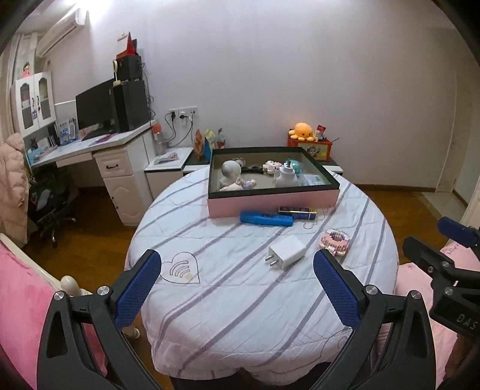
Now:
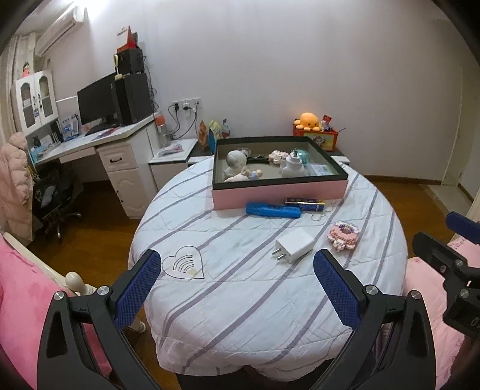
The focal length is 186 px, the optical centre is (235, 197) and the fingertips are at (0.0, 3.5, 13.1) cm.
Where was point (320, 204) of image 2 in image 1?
[312, 213]
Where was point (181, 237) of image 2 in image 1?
[177, 243]
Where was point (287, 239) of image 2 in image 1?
[280, 246]
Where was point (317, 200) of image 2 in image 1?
[309, 209]
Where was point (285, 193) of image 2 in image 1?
[278, 202]
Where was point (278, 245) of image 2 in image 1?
[271, 252]
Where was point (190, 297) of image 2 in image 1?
[186, 301]
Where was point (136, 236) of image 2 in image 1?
[133, 242]
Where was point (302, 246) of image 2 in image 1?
[294, 252]
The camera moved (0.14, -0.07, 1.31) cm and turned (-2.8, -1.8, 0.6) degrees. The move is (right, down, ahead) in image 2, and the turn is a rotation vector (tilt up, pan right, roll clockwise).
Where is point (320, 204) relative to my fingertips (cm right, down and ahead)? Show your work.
In image 1: (312, 213)
Lens distortion: small
With the camera's turn undone = (312, 213) rotated by (2.8, 1.8, -0.6) degrees = (319, 203)
Disparity in x = 319 − 320 = -1 px, too small to triangulate
Depth by eye ≈ 32.4 cm
Right of the camera ≈ 16.1 cm
Down from the camera ≈ 1.3 cm
Offset = (right, down, depth) − fingertips = (16.1, 1.3, 32.4) − (0.0, 3.5, 13.1) = (16.1, -2.2, 19.3) cm
Is that point where the fingertips would close? no
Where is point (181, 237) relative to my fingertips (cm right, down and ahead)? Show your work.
In image 1: (177, 243)
Lens distortion: small
With the camera's turn undone = (177, 243) rotated by (2.8, 1.8, -0.6) degrees = (184, 234)
Disparity in x = 184 − 181 = 3 px, too small to triangulate
Depth by eye ≈ 29.7 cm
Right of the camera ≈ -9.1 cm
Down from the camera ≈ 6.7 cm
Offset = (right, down, depth) − fingertips = (-9.1, 6.7, 29.7) − (0.0, 3.5, 13.1) = (-9.1, 3.2, 16.6) cm
Is that point where the fingertips would close? no
